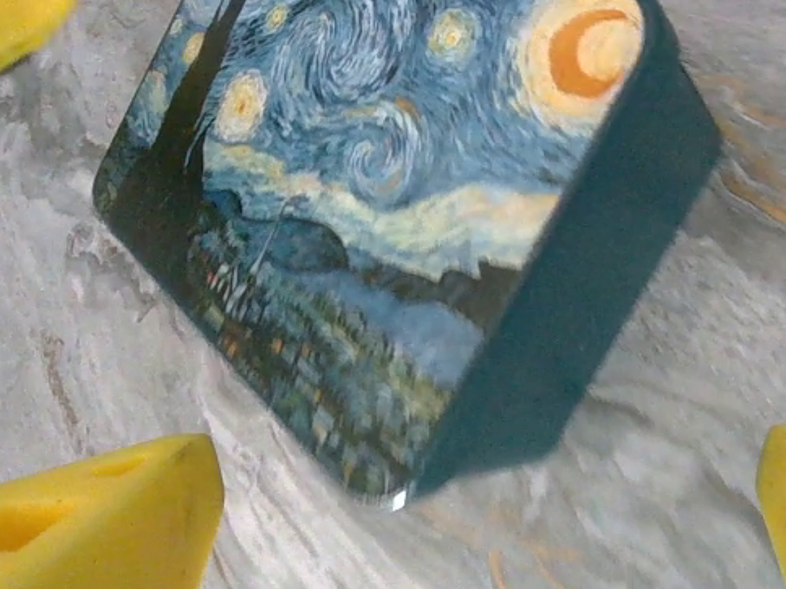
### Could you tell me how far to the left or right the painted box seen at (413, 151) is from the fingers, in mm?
18 millimeters left or so.

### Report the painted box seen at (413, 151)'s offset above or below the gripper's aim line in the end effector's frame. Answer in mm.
It's 21 millimeters up.

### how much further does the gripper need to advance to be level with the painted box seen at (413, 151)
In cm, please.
Around 7.4 centimeters forward.

